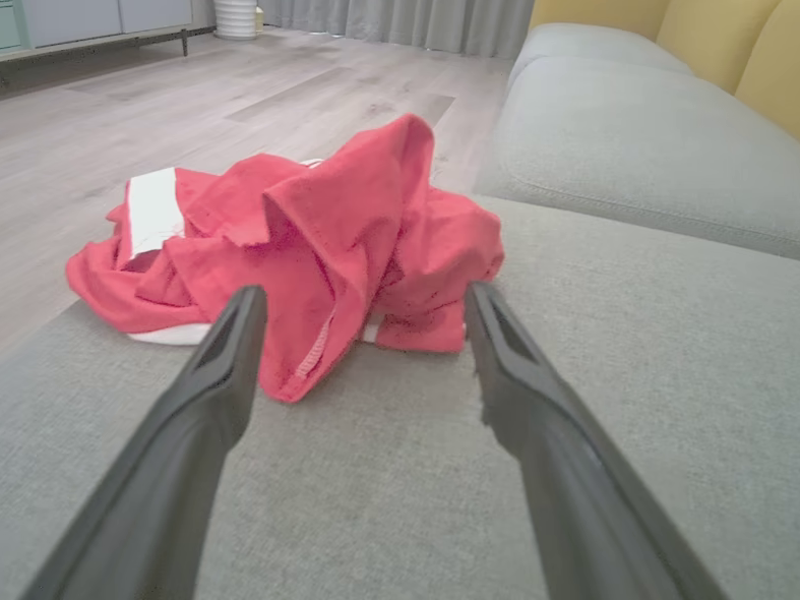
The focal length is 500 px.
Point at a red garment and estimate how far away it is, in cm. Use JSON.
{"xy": [359, 242], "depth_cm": 23.3}
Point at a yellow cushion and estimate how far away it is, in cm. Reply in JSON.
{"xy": [725, 1], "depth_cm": 158.9}
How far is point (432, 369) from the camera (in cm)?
27.2
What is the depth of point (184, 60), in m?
2.60
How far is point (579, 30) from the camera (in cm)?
219.3
